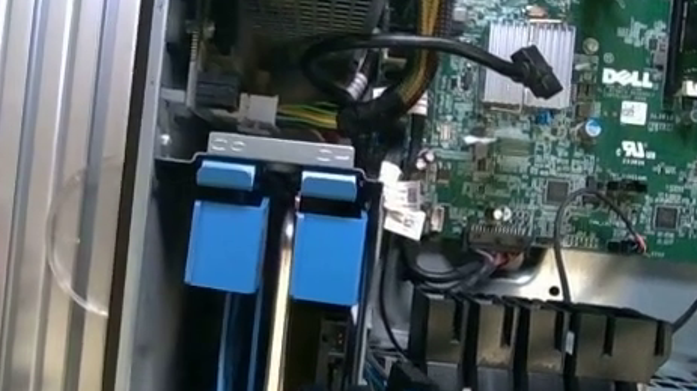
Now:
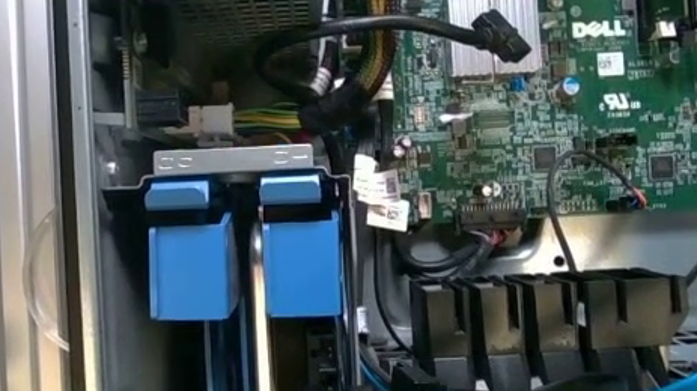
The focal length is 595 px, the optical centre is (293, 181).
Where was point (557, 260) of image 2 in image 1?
[553, 290]
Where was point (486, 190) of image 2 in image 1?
[498, 213]
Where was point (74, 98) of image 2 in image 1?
[149, 73]
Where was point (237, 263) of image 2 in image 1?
[266, 245]
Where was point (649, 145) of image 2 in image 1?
[657, 195]
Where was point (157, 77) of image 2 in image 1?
[214, 61]
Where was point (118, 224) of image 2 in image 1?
[163, 193]
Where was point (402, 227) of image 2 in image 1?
[416, 236]
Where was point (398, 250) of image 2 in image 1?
[405, 257]
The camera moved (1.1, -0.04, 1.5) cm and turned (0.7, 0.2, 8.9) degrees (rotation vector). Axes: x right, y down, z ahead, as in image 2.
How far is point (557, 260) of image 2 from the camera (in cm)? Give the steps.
Match in image 1: (553, 290)
Lens distortion: small
With the camera's turn undone = (553, 290) rotated by (-0.7, -0.2, -8.9) degrees = (565, 256)
Disparity in x = 565 − 557 = 8 px, too small to triangulate
Depth ≈ 31.2 cm
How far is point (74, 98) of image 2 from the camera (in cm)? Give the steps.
Match in image 1: (149, 73)
Lens distortion: small
With the camera's turn undone = (149, 73) rotated by (-0.7, -0.2, -8.9) degrees = (133, 104)
Disparity in x = 133 − 74 = 59 px
Pixels from centre = 133 − 293 = -160 px
Depth = (focal length × move right − pixels from centre × move ahead) ÷ disparity = (595 × 1.1 − (-160) × 1.5) ÷ 59 = (654.5 − (-240)) ÷ 59 = 894.5 ÷ 59 = 15.2 cm
